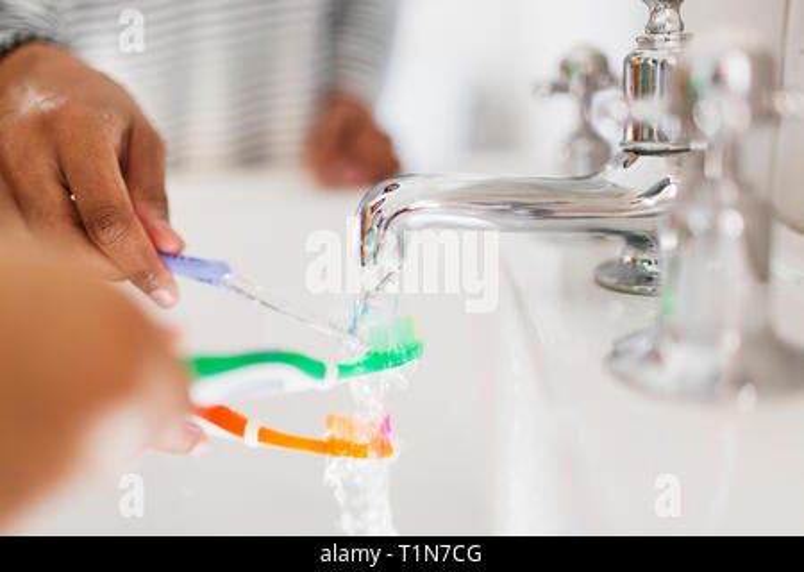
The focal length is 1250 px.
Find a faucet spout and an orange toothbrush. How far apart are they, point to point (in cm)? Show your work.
Faucet spout: pixel (522, 202), depth: about 57.7 cm
Orange toothbrush: pixel (331, 440), depth: about 60.0 cm
Difference in the image plane: about 14.4 cm
Depth difference = 60.0 - 57.7 = 2.3 cm
Distance = sqrt(difference in the image plane^2 + depth difference^2) = sqrt(14.4^2 + 2.3^2) = 14.6 cm
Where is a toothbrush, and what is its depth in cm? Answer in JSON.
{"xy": [301, 367], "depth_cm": 51.3}
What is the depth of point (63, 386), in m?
0.375
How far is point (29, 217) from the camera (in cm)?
65.1
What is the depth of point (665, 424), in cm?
47.3
